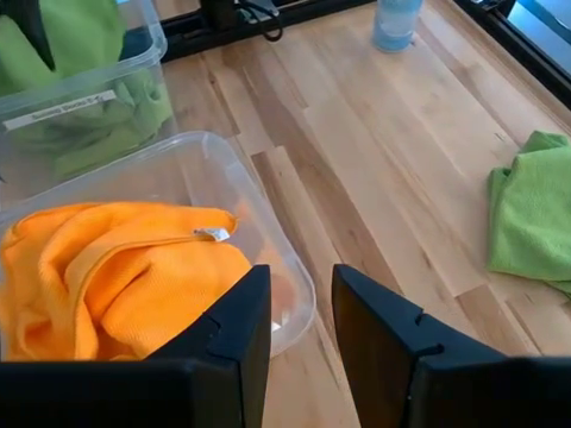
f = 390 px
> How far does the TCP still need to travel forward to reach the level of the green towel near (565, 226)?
0.268 m along the approach axis.
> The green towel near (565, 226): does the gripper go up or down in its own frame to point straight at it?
In the end effector's frame, pointing straight at the green towel near (565, 226) requires the gripper to move down.
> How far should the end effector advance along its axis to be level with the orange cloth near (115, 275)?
About 0.139 m along the axis.
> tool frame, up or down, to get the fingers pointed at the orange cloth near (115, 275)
In the tool frame, pointing straight at the orange cloth near (115, 275) requires the gripper to move down.
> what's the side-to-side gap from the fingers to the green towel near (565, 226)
0.290 m right to line up with the green towel near (565, 226).
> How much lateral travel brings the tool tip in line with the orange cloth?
From here, 0.118 m left.
